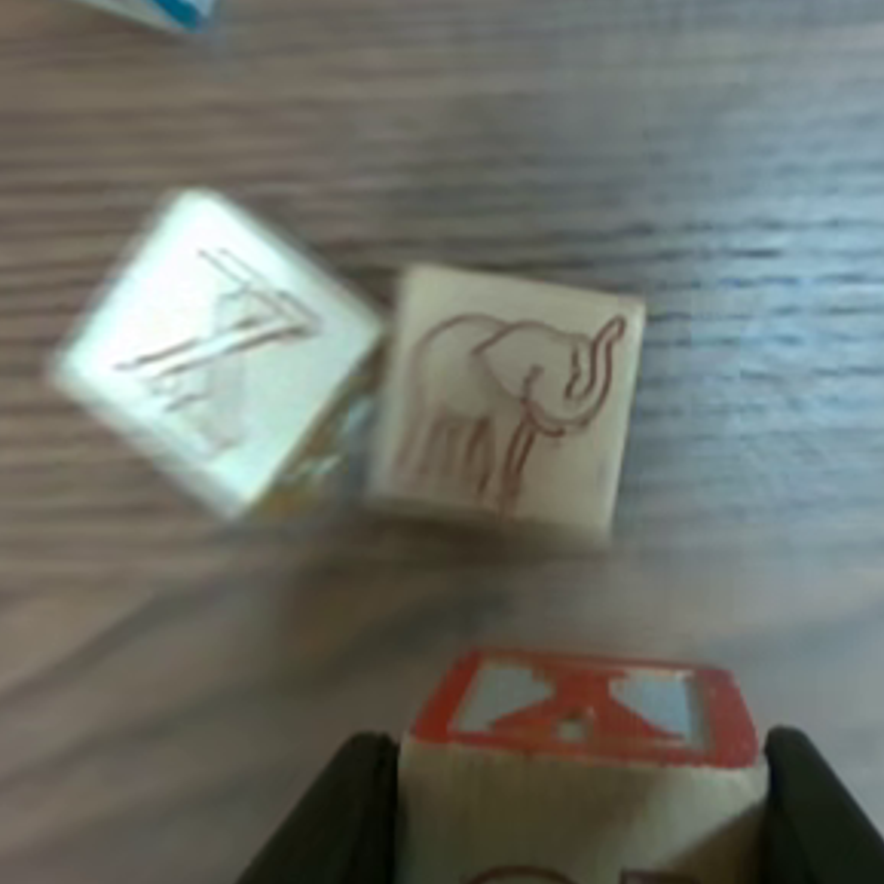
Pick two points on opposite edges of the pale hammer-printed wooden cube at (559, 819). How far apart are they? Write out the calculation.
Real size ≈ 2.8 cm
Edge pixels: (402, 819), (760, 819)
Size in the image = 760 - 402 = 358 px
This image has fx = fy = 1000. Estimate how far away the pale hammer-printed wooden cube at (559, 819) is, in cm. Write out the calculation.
Depth = focal length × real size / size in the image = 1000 × 2.8 / 358 = 7.8 cm
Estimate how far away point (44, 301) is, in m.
0.16
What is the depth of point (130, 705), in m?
0.16
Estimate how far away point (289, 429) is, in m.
0.13
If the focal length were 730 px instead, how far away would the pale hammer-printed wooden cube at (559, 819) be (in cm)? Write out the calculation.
Depth = focal length × real size / size in the image = 730 × 2.8 / 358 = 5.7 cm
